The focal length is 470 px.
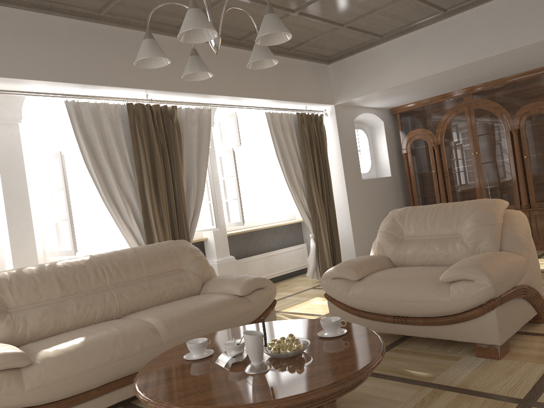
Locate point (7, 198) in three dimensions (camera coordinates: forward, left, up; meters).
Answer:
(3.95, 2.22, 0.04)

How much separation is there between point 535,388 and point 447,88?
4889 mm

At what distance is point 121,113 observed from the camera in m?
4.37

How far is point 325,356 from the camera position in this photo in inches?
80.6

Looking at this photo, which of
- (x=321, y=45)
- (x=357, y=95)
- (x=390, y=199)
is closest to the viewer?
(x=321, y=45)

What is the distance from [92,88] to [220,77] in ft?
4.62

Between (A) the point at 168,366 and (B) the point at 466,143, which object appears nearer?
(A) the point at 168,366

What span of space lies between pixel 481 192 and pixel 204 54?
4226 millimetres

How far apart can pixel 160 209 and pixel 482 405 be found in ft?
10.3

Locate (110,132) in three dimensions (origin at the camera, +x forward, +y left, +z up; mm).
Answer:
(4264, 1464, 647)

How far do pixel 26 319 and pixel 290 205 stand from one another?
15.1 ft

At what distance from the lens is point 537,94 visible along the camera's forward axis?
5.98 metres

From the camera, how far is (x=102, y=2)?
3832 millimetres

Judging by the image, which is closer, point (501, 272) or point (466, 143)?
point (501, 272)

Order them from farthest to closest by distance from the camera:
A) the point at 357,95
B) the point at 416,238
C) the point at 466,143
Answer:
the point at 466,143 > the point at 357,95 > the point at 416,238

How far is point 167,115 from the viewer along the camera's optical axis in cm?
464

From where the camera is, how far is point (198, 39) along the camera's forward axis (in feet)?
6.59

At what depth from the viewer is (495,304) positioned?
2.72 metres

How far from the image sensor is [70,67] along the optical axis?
3893 mm

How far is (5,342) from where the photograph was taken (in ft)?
9.02

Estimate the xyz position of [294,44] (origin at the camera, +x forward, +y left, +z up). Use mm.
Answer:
(5526, -259, 1872)

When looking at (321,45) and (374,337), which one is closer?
(374,337)

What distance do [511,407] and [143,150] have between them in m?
3.49
